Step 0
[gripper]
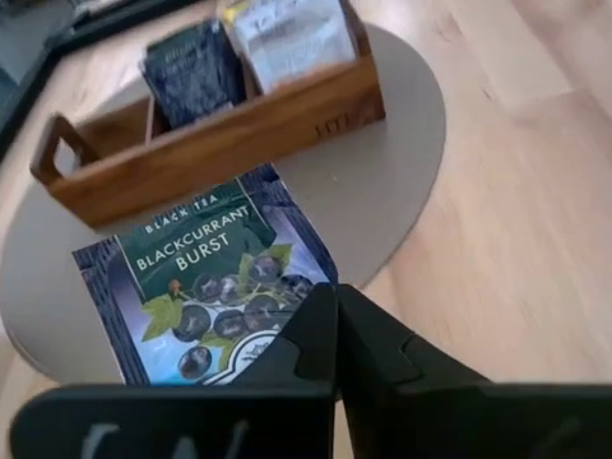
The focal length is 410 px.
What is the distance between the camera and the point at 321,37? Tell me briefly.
About 26.6 centimeters.
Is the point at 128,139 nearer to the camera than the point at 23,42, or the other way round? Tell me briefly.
The point at 128,139 is closer to the camera.
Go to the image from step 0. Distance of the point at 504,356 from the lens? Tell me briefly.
The camera is 17.9 centimeters from the point at 504,356.
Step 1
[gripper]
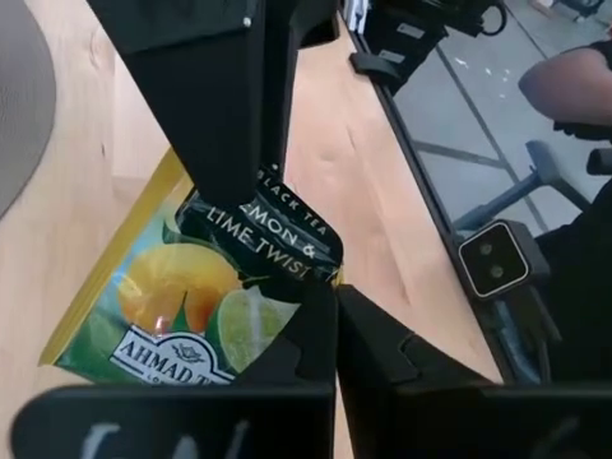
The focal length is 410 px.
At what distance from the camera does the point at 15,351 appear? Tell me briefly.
Looks like 16.4 centimeters.
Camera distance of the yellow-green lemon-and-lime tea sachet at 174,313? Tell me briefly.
The yellow-green lemon-and-lime tea sachet at 174,313 sits about 10.1 centimeters away.
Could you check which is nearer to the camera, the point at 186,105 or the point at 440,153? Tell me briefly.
The point at 186,105 is nearer.
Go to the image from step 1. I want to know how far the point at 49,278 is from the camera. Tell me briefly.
Close to 18.5 centimeters.
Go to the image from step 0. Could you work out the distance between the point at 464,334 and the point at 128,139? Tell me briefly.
Straight line: 29.3 centimeters.
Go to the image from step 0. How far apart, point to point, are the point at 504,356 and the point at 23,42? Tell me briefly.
It comes to 375.4 centimeters.
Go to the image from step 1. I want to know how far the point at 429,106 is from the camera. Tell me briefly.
That's 225.5 centimeters.
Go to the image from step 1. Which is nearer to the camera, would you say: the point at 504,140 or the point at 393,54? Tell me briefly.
the point at 393,54
